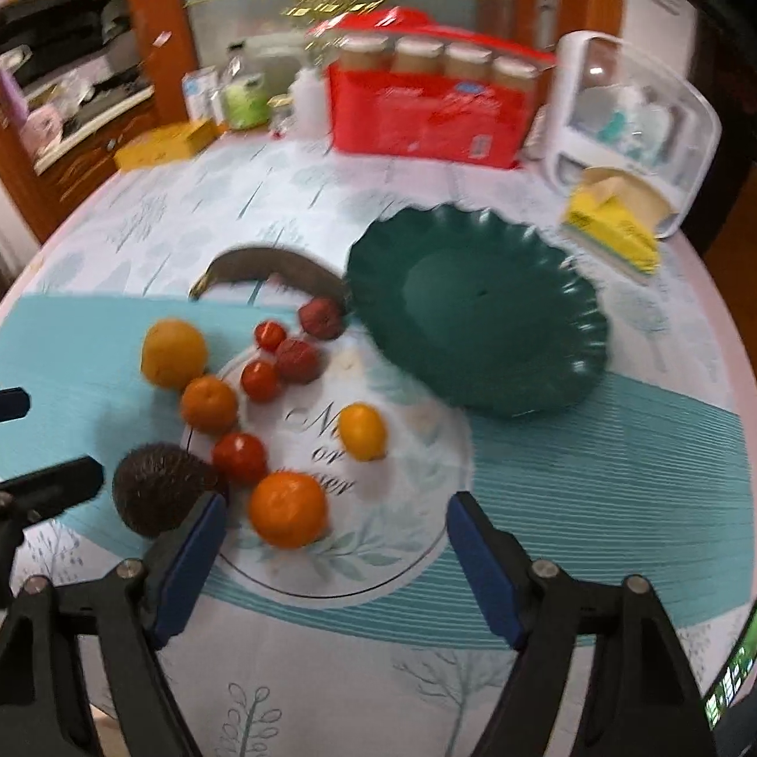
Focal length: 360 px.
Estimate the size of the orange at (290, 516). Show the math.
True span ≈ 4.6 cm
Opposite edges: (275, 470), (301, 547)
Apparent span = sqrt((301 - 275)^2 + (547 - 470)^2) = 81 px
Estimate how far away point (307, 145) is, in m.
0.463
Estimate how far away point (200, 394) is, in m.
0.220
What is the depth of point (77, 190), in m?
0.966
